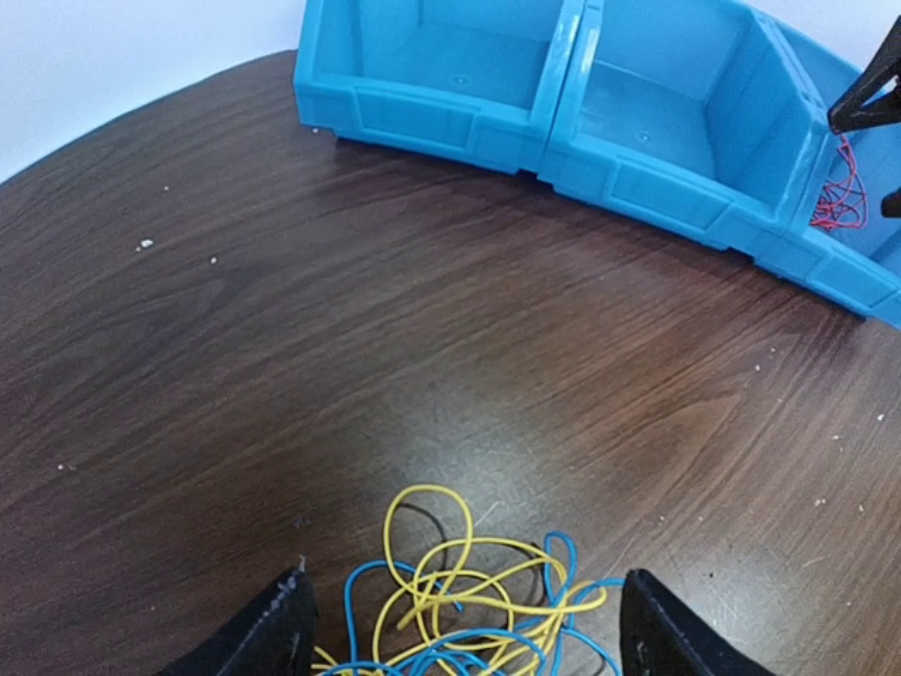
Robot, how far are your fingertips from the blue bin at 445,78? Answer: 35.8 cm
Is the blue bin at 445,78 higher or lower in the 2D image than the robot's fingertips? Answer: higher
